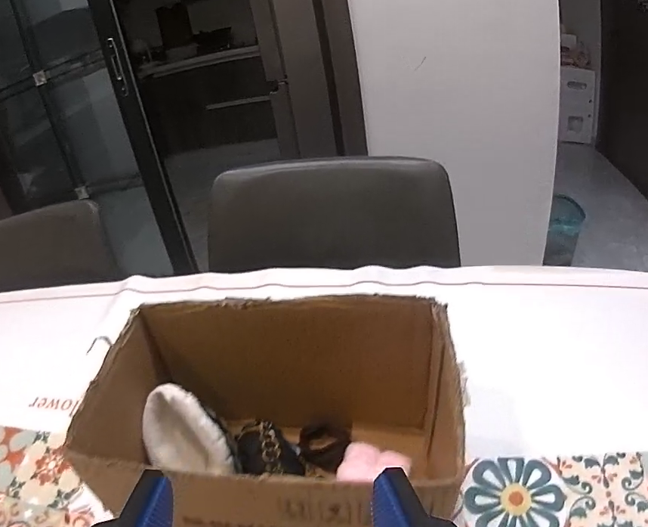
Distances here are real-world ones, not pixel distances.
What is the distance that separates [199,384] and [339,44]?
43.83 inches

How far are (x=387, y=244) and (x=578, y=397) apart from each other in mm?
349

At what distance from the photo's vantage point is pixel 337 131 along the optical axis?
1402 millimetres

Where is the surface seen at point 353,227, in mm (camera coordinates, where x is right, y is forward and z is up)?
(42, 677, 53)

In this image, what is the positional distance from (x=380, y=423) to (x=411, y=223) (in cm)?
34.5

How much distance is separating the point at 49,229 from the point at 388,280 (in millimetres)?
582

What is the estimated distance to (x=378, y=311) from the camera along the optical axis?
323mm

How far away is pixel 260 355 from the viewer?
357 mm

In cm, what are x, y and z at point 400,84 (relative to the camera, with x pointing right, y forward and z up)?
(22.4, 125.6, 51.7)

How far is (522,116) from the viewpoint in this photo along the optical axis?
1.247m

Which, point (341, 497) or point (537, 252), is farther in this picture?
point (537, 252)

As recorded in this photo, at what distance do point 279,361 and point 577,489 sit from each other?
280 millimetres

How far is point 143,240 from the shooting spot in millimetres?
1809

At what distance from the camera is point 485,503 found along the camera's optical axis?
0.326 metres

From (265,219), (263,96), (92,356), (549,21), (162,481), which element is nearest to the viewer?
(162,481)

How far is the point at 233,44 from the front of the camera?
324.9cm

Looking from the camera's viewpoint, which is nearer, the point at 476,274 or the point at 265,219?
the point at 476,274

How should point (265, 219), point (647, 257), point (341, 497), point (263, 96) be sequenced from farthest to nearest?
point (263, 96) > point (647, 257) > point (265, 219) > point (341, 497)

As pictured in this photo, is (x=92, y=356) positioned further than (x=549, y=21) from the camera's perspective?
No

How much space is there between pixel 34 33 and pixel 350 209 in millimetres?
1452

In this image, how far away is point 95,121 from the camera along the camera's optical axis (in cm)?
150.6

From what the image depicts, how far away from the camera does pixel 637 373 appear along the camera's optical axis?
0.420 m

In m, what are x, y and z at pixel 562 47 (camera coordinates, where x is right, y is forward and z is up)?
(1.861, 3.021, 1.762)
